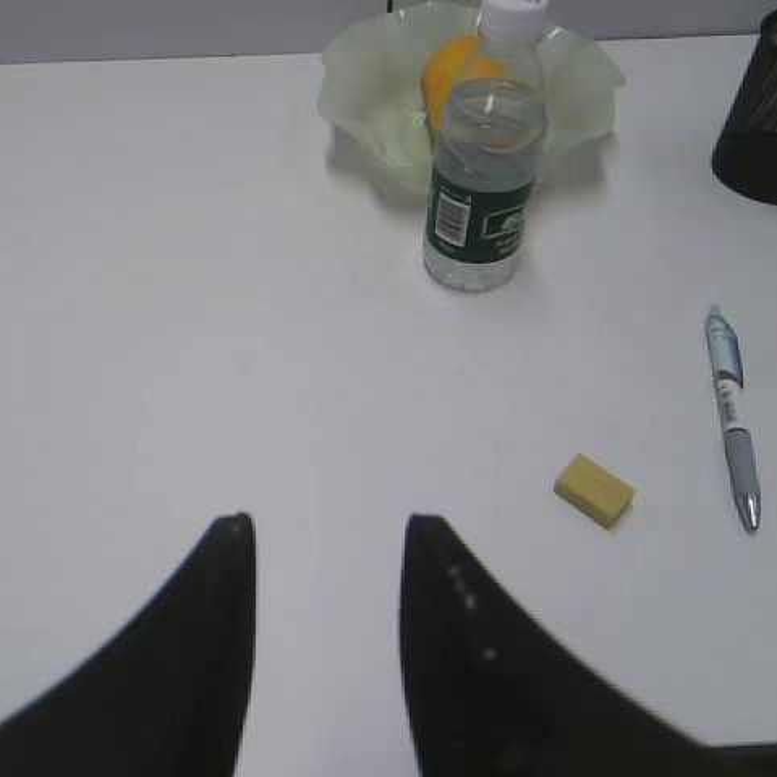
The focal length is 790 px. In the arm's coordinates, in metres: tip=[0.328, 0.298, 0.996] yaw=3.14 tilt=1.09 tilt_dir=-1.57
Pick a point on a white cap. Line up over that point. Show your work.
White cap: pixel (501, 25)
Where the gripper would land: below the image
Offset right in the image ≈ 0.086 m
Offset up in the image ≈ 0.323 m
Image right, in the arm's axes = (cos(yaw), sin(yaw)) = (cos(3.14), sin(3.14)) = (-1.000, 0.002)
Image up, in the arm's axes = (-sin(yaw), cos(yaw)) = (-0.002, -1.000)
Move = offset right × image right + offset up × image up = 0.086 × (-1.000, 0.002) + 0.323 × (-0.002, -1.000) = (-0.087, -0.323) m
Goal = tip + move = (0.328, 0.298) + (-0.087, -0.323) = (0.241, -0.025) m
Distance to move = √((-0.087)² + (-0.323)²) = 0.335 m
Already lined up (within 0.02 m)? 0.335 ≥ 0.02, so no
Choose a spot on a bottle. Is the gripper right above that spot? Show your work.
Bottle: pixel (491, 138)
Where the gripper would land: below the image
Offset right in the image ≈ 0.090 m
Offset up in the image ≈ 0.311 m
Image right, in the arm's axes = (cos(yaw), sin(yaw)) = (cos(3.14), sin(3.14)) = (-1.000, 0.002)
Image up, in the arm's axes = (-sin(yaw), cos(yaw)) = (-0.002, -1.000)
Move = offset right × image right + offset up × image up = 0.090 × (-1.000, 0.002) + 0.311 × (-0.002, -1.000) = (-0.091, -0.311) m
Goal = tip + move = (0.328, 0.298) + (-0.091, -0.311) = (0.237, -0.013) m
Distance to move = √((-0.091)² + (-0.311)²) = 0.324 m
Lined up (within 0.02 m)? 0.324 ≥ 0.02, so no
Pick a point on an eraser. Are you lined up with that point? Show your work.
Eraser: pixel (585, 484)
Where the gripper would land: below the image
Offset right in the image ≈ 0.131 m
Offset up in the image ≈ 0.160 m
Image right, in the arm's axes = (cos(yaw), sin(yaw)) = (cos(3.14), sin(3.14)) = (-1.000, 0.002)
Image up, in the arm's axes = (-sin(yaw), cos(yaw)) = (-0.002, -1.000)
Move = offset right × image right + offset up × image up = 0.131 × (-1.000, 0.002) + 0.160 × (-0.002, -1.000) = (-0.131, -0.160) m
Goal = tip + move = (0.328, 0.298) + (-0.131, -0.160) = (0.197, 0.138) m
Distance to move = √((-0.131)² + (-0.160)²) = 0.207 m
Lined up (within 0.02 m)? 0.207 ≥ 0.02, so no
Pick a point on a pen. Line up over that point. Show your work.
Pen: pixel (724, 355)
Where the gripper would land: below the image
Offset right in the image ≈ 0.225 m
Offset up in the image ≈ 0.244 m
Image right, in the arm's axes = (cos(yaw), sin(yaw)) = (cos(3.14), sin(3.14)) = (-1.000, 0.002)
Image up, in the arm's axes = (-sin(yaw), cos(yaw)) = (-0.002, -1.000)
Move = offset right × image right + offset up × image up = 0.225 × (-1.000, 0.002) + 0.244 × (-0.002, -1.000) = (-0.225, -0.244) m
Goal = tip + move = (0.328, 0.298) + (-0.225, -0.244) = (0.103, 0.054) m
Distance to move = √((-0.225)² + (-0.244)²) = 0.332 m
Already lined up (within 0.02 m)? 0.332 ≥ 0.02, so no
